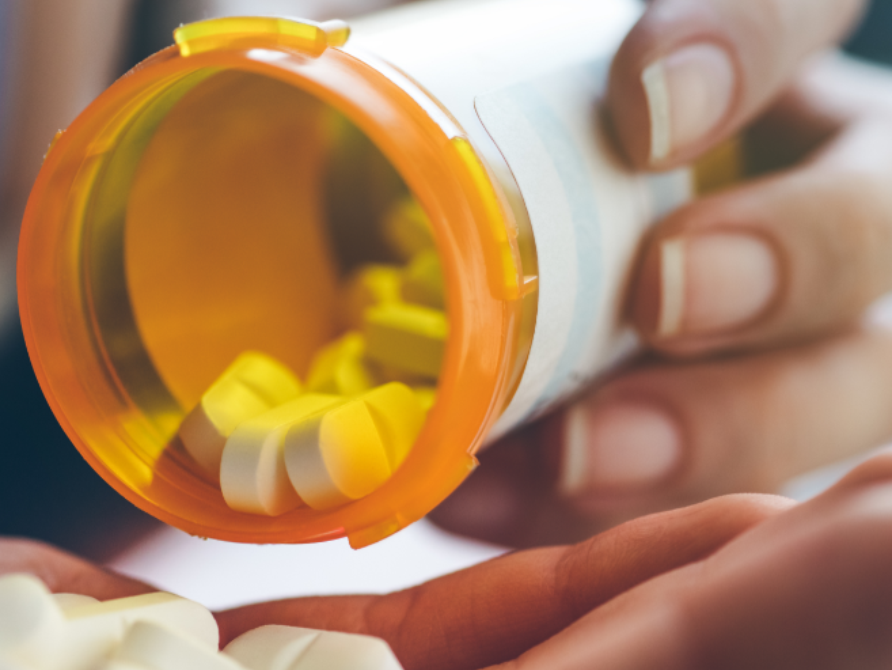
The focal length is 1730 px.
How far off is the yellow pill at (352,446) from the spot at pixel (48,633)? About 31 mm.
Straight-line distance, the spot at pixel (549,242) to the spot at pixel (809,358)? About 65 mm.
The spot at pixel (839,667) is it farther from camera than the yellow pill at (352,446)? (Y/N) N.
The spot at pixel (48,633) and the spot at pixel (809,358): which of them is farther from the lens? The spot at pixel (809,358).
What's the camera's distance to the spot at pixel (549,242)? About 143 mm.
